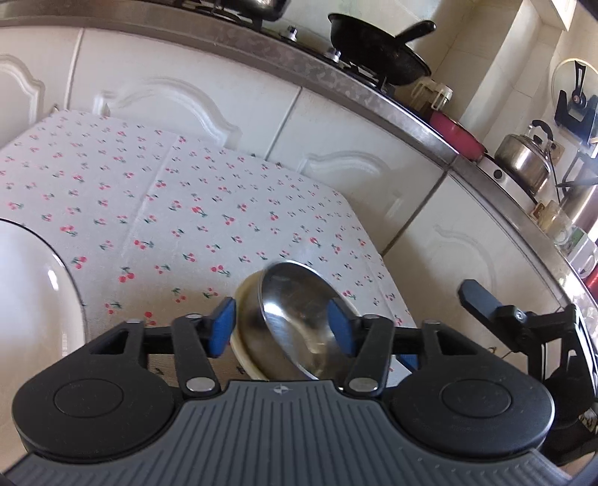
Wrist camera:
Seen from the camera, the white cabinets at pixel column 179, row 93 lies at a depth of 331 millimetres.
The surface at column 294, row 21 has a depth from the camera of 622 millimetres.
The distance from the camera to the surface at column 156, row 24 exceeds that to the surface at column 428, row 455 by 213 millimetres.
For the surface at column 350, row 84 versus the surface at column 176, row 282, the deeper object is the surface at column 350, row 84.
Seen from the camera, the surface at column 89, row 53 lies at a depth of 242 millimetres.
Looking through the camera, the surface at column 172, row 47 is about 279 millimetres away.
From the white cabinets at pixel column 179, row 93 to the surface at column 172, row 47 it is 73 millimetres.
